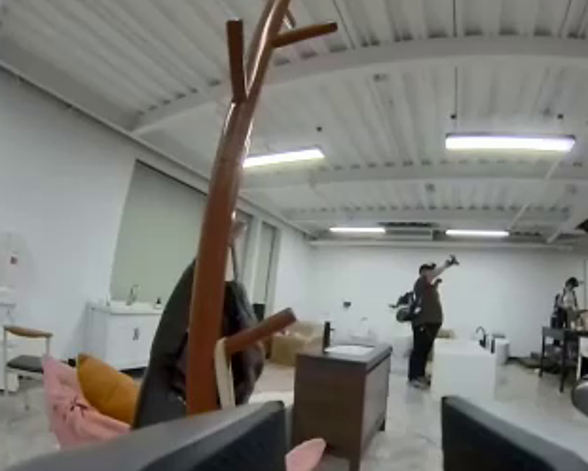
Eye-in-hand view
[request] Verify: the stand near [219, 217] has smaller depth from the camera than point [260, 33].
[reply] Yes.
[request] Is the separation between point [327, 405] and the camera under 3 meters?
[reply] Yes.
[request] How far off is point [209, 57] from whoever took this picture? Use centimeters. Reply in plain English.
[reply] The z-distance from the camera to point [209, 57] is 226.2 centimeters.
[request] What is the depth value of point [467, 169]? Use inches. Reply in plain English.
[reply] Measured from the camera, point [467, 169] is 121.3 inches away.
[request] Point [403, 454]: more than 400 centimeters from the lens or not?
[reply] No.
